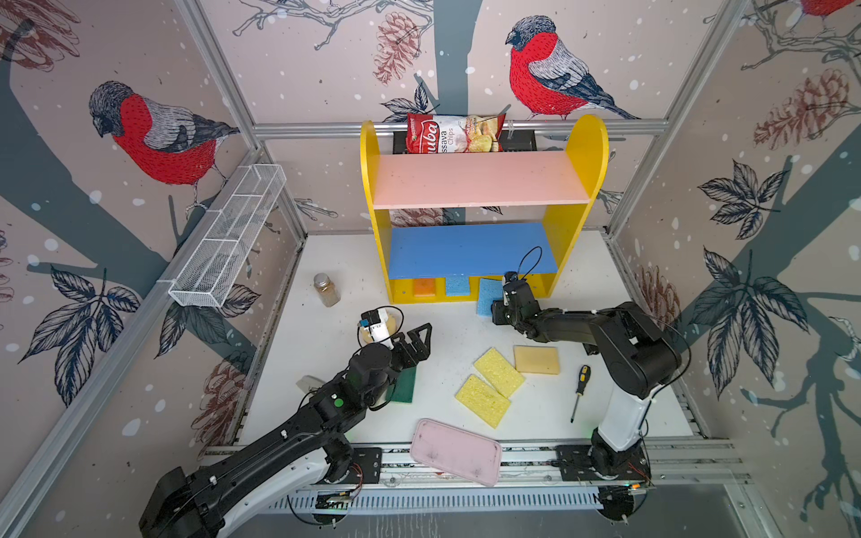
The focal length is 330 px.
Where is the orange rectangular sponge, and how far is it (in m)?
(423, 288), 1.045 m
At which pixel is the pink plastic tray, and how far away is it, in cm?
(434, 444), 75.2 cm
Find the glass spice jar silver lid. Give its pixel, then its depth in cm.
(329, 293), 98.3 cm
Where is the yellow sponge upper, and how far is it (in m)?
(494, 366), 0.888 m
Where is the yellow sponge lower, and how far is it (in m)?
(486, 402), 0.827 m
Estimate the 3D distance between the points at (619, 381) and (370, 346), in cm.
42.2
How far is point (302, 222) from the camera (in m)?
1.235
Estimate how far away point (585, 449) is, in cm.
76.1
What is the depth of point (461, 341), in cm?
95.2
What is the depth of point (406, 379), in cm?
86.3
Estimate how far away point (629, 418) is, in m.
0.572
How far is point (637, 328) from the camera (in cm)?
55.3
